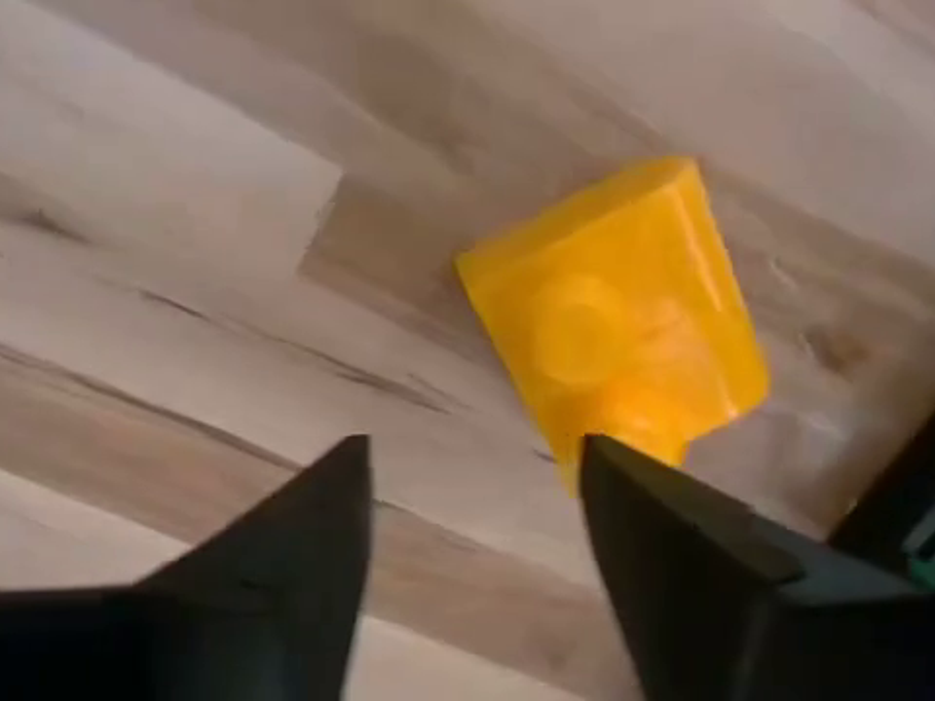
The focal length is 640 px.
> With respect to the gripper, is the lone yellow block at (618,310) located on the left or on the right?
I'd say right.
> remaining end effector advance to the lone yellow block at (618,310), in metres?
Around 0.044 m to go.
